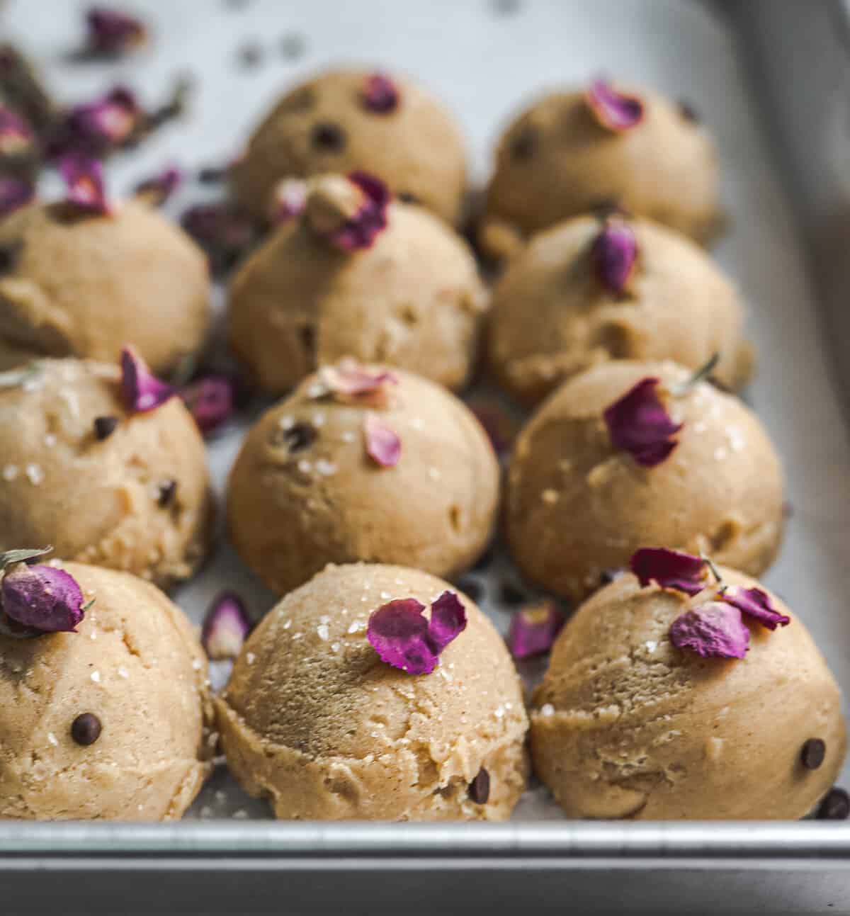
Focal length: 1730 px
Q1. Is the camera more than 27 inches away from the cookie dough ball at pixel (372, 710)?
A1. Nope

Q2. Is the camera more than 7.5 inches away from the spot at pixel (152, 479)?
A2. Yep

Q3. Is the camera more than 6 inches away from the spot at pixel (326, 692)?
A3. Yep

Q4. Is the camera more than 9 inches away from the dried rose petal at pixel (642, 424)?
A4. Yep

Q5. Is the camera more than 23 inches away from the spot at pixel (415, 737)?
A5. Nope

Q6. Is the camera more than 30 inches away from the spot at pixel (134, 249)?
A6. Nope

